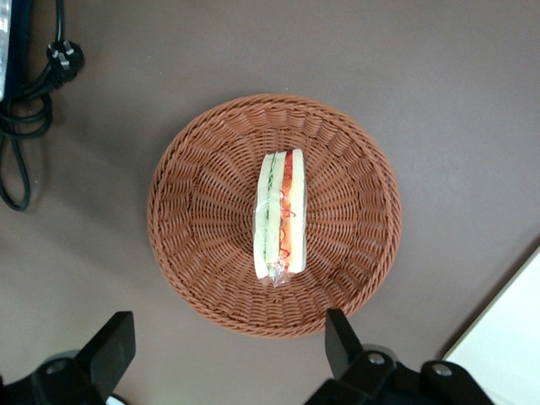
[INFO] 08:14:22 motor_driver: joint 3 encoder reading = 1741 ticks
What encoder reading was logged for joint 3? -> 1741 ticks
How far away does the surface at x=43, y=209 sit from the point where this was shot (inches)? -> 17.6
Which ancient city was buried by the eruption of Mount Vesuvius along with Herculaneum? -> Pompeii
What's the z-distance of the basket at pixel x=195, y=212 from the camera (inches)? -> 16.8
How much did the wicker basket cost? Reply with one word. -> Unknown
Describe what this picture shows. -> A wrapped sandwich sits in a round woven basket on a grey surface, with a black cable at the upper left and black gripper parts along the bottom edge.
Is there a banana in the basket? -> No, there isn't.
Report the depth value at the surface at x=331, y=77. Answer in inches. -> 15.4
